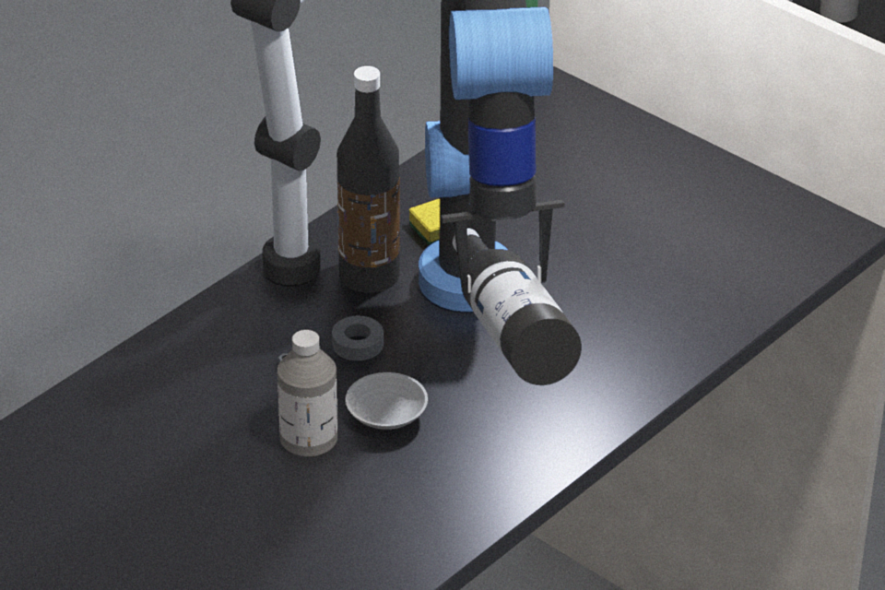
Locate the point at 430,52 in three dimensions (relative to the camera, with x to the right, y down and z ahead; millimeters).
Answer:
(-23, -482, 5455)

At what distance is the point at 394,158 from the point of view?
3307 mm

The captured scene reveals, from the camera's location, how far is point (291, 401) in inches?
122.98

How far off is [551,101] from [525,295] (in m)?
0.923

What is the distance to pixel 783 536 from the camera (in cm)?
394.9

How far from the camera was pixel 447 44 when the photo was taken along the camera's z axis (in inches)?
125.11

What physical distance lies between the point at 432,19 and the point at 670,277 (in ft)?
7.215

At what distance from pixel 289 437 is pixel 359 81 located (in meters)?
0.431

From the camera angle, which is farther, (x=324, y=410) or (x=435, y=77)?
(x=435, y=77)

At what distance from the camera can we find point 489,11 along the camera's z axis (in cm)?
282.2

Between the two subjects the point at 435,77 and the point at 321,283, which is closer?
the point at 321,283

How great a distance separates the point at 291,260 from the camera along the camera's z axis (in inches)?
133.94

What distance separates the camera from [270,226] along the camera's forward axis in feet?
16.408

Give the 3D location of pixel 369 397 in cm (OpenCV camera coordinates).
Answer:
(-8.7, 12.1, 324.3)

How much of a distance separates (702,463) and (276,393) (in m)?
0.945

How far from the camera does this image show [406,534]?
10.069 feet

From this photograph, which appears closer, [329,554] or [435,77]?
[329,554]

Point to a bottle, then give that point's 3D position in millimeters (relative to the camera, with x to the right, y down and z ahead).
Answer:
[368, 194], at (-90, -122, 3315)
